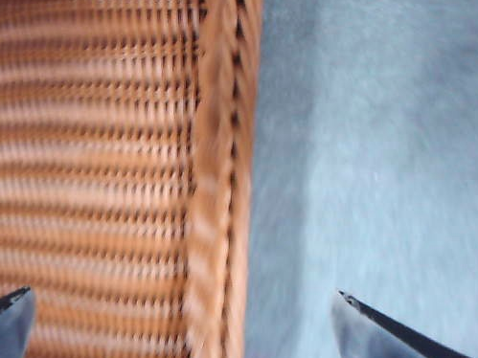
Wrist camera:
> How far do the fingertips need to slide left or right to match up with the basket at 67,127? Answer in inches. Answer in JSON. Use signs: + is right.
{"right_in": -2.6}
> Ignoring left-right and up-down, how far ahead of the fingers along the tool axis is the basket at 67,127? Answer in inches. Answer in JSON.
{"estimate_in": 4.6}
